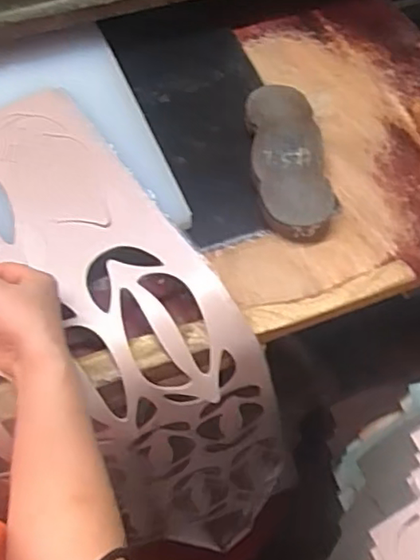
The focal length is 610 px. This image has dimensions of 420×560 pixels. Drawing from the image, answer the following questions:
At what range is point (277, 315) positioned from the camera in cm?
57.2

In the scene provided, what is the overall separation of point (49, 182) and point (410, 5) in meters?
0.665

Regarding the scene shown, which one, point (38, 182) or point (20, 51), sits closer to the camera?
point (38, 182)

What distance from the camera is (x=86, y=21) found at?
27.34 inches

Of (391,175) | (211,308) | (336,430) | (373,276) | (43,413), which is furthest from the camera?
(336,430)

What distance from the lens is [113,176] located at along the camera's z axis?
2.025ft

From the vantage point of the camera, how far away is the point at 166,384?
0.543m

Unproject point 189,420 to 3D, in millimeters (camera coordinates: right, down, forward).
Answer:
(-21, 138, 612)

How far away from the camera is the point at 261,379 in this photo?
0.610 metres

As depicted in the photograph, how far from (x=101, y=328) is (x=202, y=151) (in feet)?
0.834

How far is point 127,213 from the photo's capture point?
1.936ft

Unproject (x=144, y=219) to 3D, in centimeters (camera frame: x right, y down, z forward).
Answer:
(-6.3, -5.8, 58.5)

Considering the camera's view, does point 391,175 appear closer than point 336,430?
Yes

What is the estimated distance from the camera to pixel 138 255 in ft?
1.847

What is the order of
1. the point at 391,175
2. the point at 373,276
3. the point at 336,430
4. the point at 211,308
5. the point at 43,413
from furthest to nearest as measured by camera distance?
the point at 336,430 → the point at 391,175 → the point at 373,276 → the point at 211,308 → the point at 43,413

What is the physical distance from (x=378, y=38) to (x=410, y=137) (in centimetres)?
18.5

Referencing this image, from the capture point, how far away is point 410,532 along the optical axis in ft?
1.914

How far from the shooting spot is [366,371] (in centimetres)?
87.8

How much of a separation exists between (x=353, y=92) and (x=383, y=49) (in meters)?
0.097

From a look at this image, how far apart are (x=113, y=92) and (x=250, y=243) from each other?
0.799ft

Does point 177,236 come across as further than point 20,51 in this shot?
No

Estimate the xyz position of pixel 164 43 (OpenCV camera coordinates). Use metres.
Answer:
(-0.058, -0.302, 0.766)

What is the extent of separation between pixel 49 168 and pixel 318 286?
29.8 cm
